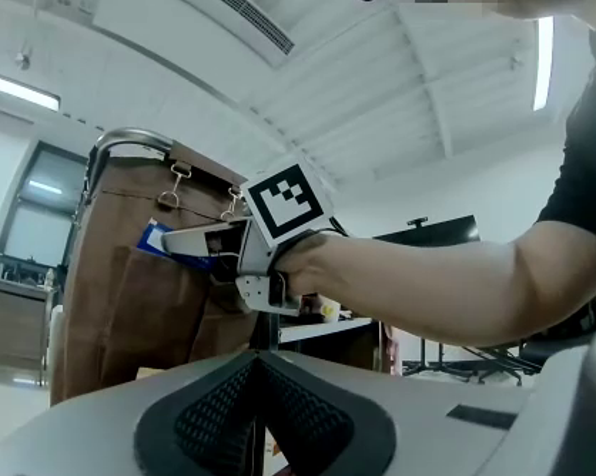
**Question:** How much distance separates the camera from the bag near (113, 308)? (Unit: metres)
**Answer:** 0.19

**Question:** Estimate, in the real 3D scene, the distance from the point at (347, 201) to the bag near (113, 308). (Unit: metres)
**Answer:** 4.27

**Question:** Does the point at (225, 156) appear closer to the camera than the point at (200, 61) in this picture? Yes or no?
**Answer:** No

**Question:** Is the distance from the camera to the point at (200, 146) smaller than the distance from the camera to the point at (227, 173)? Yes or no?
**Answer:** No

